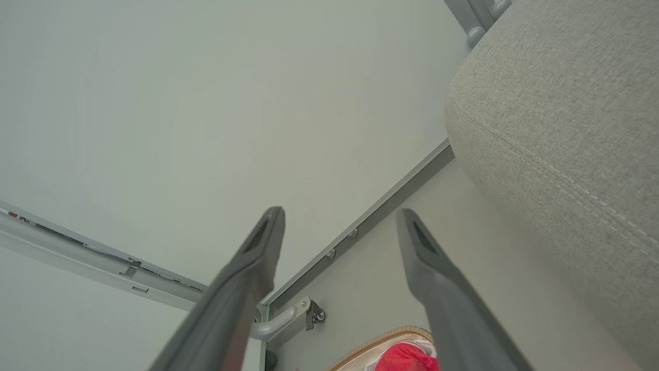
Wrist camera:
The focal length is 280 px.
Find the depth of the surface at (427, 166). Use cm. ~79.1 cm
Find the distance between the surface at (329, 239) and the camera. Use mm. ~814 mm
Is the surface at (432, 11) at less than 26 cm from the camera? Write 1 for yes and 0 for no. 0
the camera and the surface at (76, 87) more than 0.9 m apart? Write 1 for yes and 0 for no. 0
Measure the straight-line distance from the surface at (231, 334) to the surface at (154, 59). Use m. ~0.600 m
